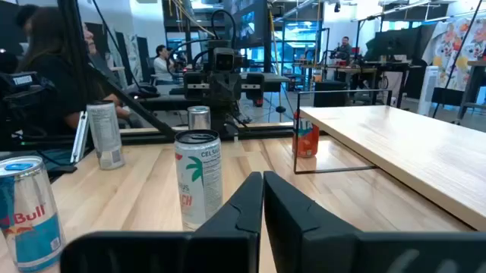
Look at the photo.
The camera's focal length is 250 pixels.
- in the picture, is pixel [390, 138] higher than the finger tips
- Yes
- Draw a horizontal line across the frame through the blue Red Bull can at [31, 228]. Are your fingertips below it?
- No
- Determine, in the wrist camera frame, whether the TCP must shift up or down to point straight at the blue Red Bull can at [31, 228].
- Down
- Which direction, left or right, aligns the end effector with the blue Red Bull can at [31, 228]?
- Left
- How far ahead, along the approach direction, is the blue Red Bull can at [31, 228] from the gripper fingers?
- 131 mm
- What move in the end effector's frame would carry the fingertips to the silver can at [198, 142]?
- Left: 60 mm, then down: 49 mm, then forward: 169 mm
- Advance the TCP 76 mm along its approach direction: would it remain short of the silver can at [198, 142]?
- Yes
